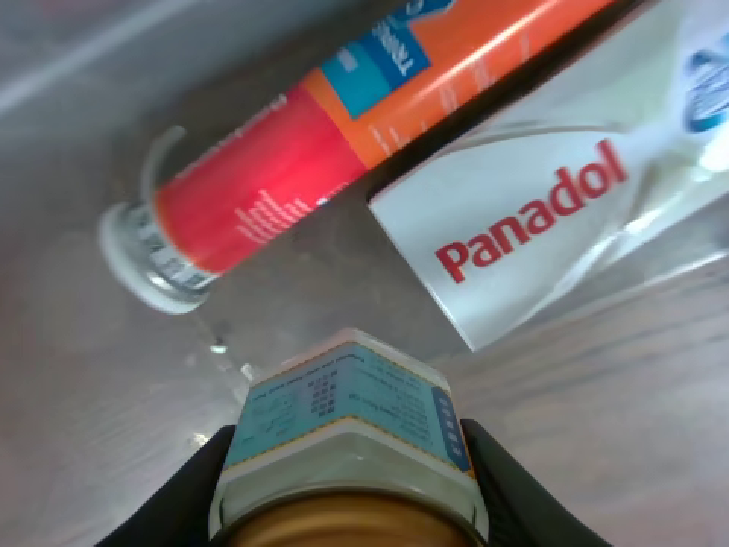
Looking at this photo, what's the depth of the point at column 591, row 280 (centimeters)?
16.3 centimeters
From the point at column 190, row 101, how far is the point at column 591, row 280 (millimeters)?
138 millimeters
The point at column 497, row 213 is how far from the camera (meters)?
0.123 meters
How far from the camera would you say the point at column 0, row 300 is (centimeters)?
16.7 centimeters
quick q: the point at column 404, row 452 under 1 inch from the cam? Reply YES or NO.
NO
